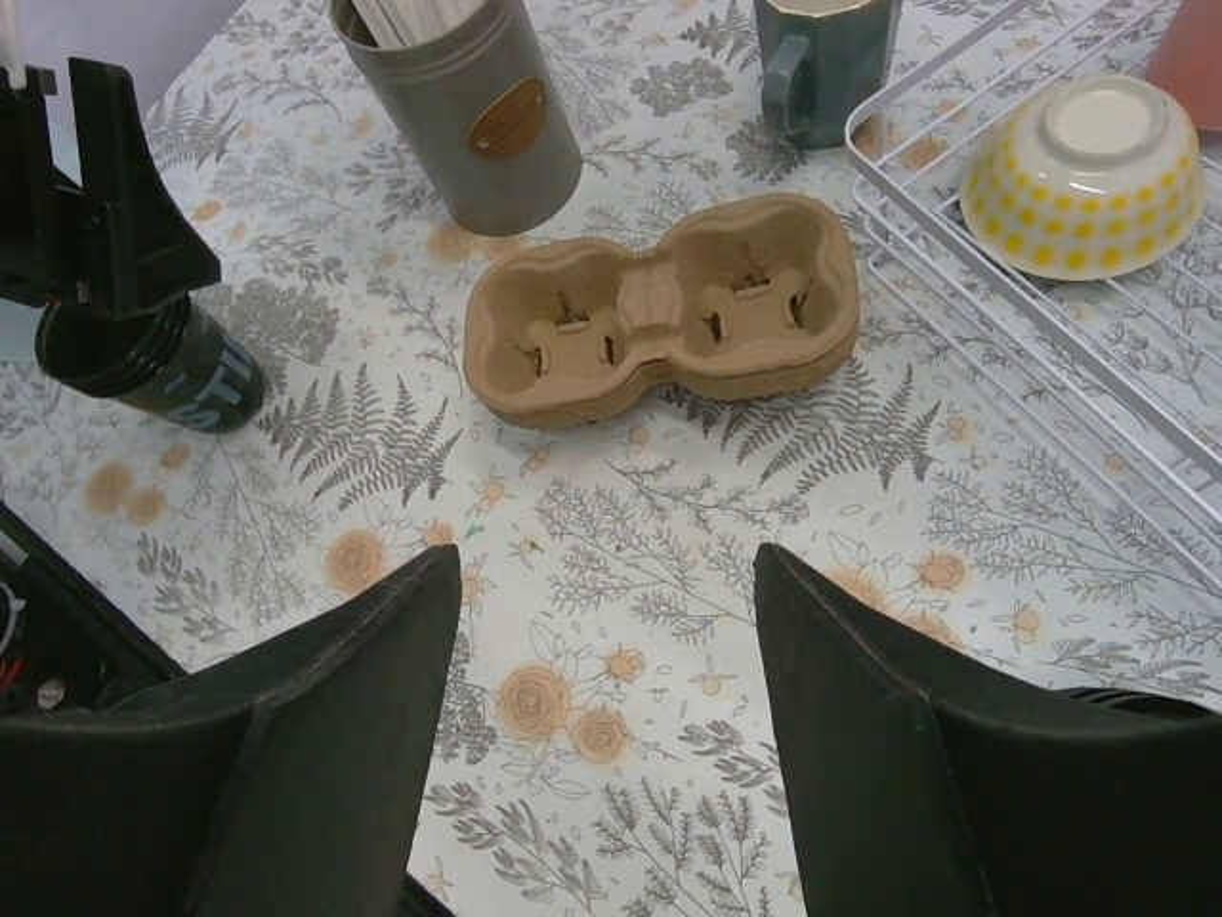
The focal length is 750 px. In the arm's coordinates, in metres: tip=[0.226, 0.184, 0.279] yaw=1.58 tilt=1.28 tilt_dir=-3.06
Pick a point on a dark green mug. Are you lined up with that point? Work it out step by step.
Dark green mug: pixel (825, 48)
Spot straight below the gripper: (730, 699)
Offset right in the picture ~ 0.081 m
Offset up in the picture ~ 0.330 m
Picture right, in the arm's axes = (cos(yaw), sin(yaw)) = (cos(1.58), sin(1.58)) = (-0.009, 1.000)
Picture up, in the arm's axes = (-sin(yaw), cos(yaw)) = (-1.000, -0.009)
Move = offset right * picture right + offset up * picture up = 0.081 * (-0.009, 1.000) + 0.330 * (-1.000, -0.009) = (-0.331, 0.078) m
New position = tip + move = (0.226, 0.184) + (-0.331, 0.078) = (-0.105, 0.262) m
Length of the move = sqrt((-0.331)**2 + 0.078**2) = 0.340 m
Lined up (within 0.02 m)? 0.340 >= 0.02, so no
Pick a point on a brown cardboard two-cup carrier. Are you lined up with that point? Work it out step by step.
Brown cardboard two-cup carrier: pixel (739, 306)
Spot straight below the gripper: (730, 699)
Offset right in the picture ~ 0.021 m
Offset up in the picture ~ 0.216 m
Picture right, in the arm's axes = (cos(yaw), sin(yaw)) = (cos(1.58), sin(1.58)) = (-0.009, 1.000)
Picture up, in the arm's axes = (-sin(yaw), cos(yaw)) = (-1.000, -0.009)
Move = offset right * picture right + offset up * picture up = 0.021 * (-0.009, 1.000) + 0.216 * (-1.000, -0.009) = (-0.216, 0.019) m
New position = tip + move = (0.226, 0.184) + (-0.216, 0.019) = (0.010, 0.203) m
Length of the move = sqrt((-0.216)**2 + 0.019**2) = 0.217 m
Lined up (within 0.02 m)? 0.217 >= 0.02, so no
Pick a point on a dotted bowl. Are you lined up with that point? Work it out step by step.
Dotted bowl: pixel (1083, 190)
Spot straight below the gripper: (730, 699)
Offset right in the picture ~ 0.198 m
Offset up in the picture ~ 0.234 m
Picture right, in the arm's axes = (cos(yaw), sin(yaw)) = (cos(1.58), sin(1.58)) = (-0.009, 1.000)
Picture up, in the arm's axes = (-sin(yaw), cos(yaw)) = (-1.000, -0.009)
Move = offset right * picture right + offset up * picture up = 0.198 * (-0.009, 1.000) + 0.234 * (-1.000, -0.009) = (-0.236, 0.196) m
New position = tip + move = (0.226, 0.184) + (-0.236, 0.196) = (-0.010, 0.380) m
Length of the move = sqrt((-0.236)**2 + 0.196**2) = 0.307 m
Lined up (within 0.02 m)? 0.307 >= 0.02, so no
